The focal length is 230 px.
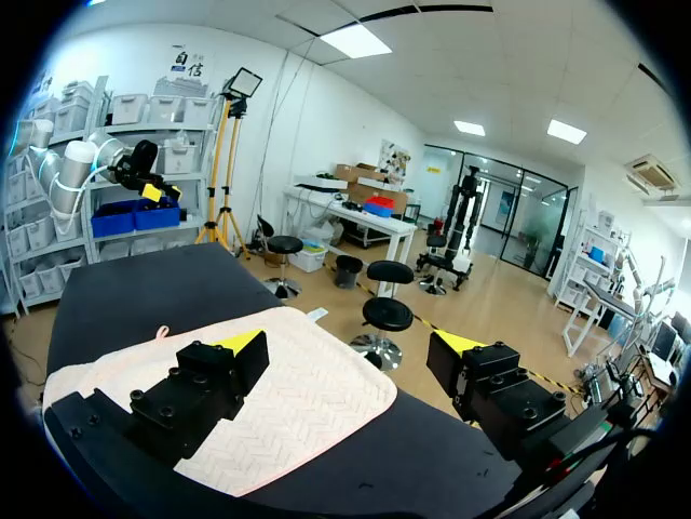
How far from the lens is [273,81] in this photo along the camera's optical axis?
1729 mm

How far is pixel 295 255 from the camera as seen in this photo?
225.3cm

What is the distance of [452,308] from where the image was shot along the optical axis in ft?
6.817

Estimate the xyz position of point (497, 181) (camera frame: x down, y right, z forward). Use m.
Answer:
(-1.433, 2.732, 3.444)

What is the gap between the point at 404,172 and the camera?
4.012 metres

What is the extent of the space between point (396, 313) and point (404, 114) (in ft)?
11.352

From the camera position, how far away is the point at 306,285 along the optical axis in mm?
2019

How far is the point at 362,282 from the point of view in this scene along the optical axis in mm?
2273

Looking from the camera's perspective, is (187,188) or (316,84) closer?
(187,188)

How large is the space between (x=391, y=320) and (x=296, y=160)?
202.9 centimetres

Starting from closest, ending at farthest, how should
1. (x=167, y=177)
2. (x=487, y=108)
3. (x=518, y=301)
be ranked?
(x=167, y=177), (x=487, y=108), (x=518, y=301)

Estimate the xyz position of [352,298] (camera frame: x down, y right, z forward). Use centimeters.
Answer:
(35.8, 1.3, 196.7)

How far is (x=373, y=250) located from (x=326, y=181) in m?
1.227

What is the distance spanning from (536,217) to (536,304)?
161.7 cm

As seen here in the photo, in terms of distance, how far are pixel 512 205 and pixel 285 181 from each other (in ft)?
12.446

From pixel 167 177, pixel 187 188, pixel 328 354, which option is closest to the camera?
pixel 328 354

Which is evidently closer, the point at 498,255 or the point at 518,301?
the point at 518,301

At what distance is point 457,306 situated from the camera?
212.4 cm

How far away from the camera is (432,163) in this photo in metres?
4.215

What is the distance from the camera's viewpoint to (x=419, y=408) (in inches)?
13.03

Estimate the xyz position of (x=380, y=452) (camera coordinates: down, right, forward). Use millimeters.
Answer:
(288, 44, 243)

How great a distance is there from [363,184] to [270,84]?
1.647 m

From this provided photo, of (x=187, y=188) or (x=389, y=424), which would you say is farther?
(x=187, y=188)
